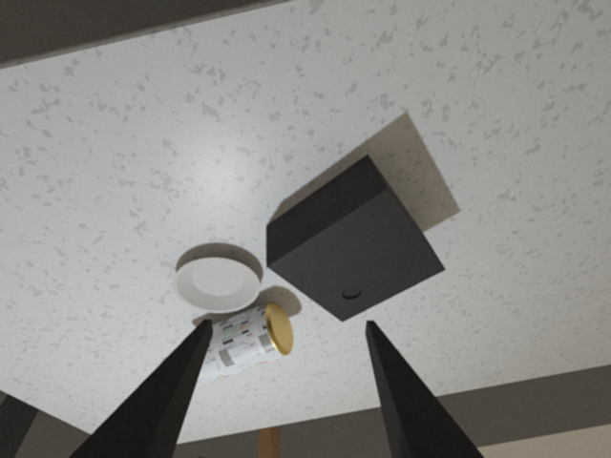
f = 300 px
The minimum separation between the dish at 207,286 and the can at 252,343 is 0.9 centimeters.
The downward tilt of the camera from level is 50 deg.
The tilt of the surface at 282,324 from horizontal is 90 deg.
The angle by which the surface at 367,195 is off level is 89 deg.
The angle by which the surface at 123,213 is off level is 0 deg.
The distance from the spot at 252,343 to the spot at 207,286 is 8.3 centimeters.
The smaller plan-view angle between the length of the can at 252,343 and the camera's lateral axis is 26 deg.
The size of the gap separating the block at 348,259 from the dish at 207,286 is 4.4 centimeters.
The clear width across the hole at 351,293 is 2.0 centimeters.
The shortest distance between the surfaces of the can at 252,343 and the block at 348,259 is 6.8 centimeters.
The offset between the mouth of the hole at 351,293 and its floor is 0.4 centimeters.
